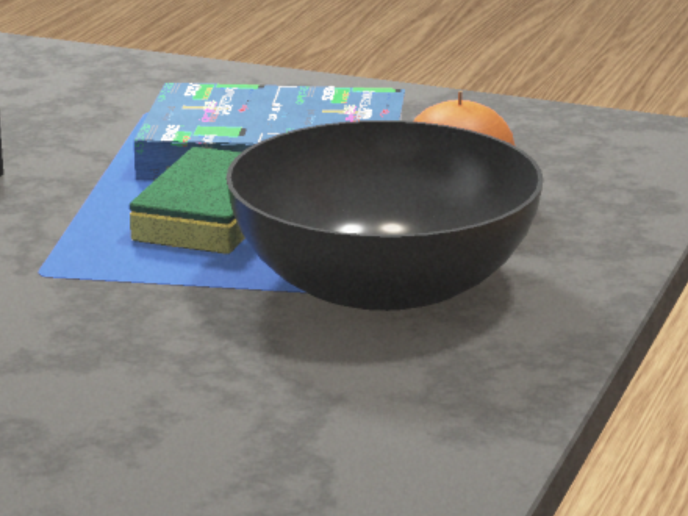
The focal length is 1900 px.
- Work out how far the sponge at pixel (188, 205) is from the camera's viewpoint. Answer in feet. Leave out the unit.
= 4.1
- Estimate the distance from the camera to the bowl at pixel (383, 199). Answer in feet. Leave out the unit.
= 4.2
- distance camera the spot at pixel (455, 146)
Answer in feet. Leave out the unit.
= 4.1
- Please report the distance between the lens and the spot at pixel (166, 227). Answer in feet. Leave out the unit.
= 4.1
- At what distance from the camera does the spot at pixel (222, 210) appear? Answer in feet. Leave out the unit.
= 4.1
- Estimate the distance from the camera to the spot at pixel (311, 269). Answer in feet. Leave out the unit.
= 3.7
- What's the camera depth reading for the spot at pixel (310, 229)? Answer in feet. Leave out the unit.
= 3.6
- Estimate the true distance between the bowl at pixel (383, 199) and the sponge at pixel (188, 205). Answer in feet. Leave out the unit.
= 0.4
